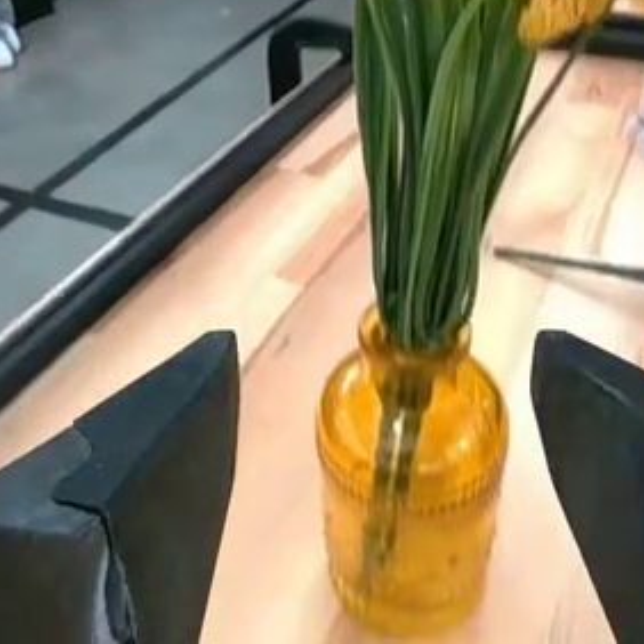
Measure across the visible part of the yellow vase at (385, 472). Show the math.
Real span ~ 5.7 cm
Edges: (321, 463), (497, 490)
Span in pixels = sqrt((497 - 321)**2 + (490 - 463)**2) = 178 px
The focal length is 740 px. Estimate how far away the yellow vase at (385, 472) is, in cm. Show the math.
Depth = focal length * real span / span in pixels = 740 * 5.7 / 178 = 23.7 cm
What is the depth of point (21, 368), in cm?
38.9
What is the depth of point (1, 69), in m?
3.055
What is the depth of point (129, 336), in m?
0.417
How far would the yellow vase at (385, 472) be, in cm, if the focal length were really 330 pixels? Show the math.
Depth = focal length * real span / span in pixels = 330 * 5.7 / 178 = 10.6 cm
